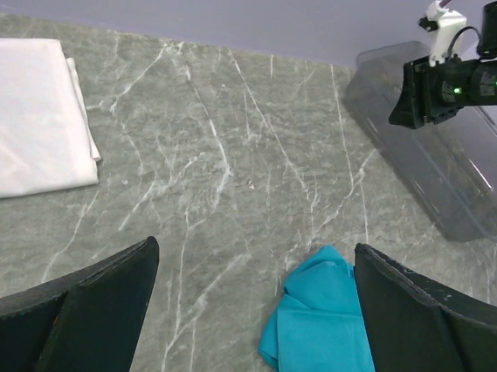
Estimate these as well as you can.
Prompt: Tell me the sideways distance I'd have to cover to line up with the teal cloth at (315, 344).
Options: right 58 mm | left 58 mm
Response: right 58 mm

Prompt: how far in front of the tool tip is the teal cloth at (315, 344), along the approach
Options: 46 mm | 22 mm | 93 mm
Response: 46 mm

